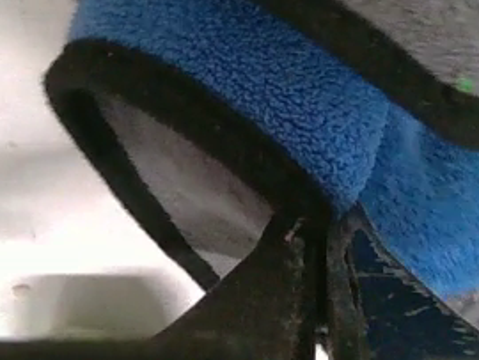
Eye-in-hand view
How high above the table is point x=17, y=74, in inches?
0.0
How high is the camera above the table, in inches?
8.5
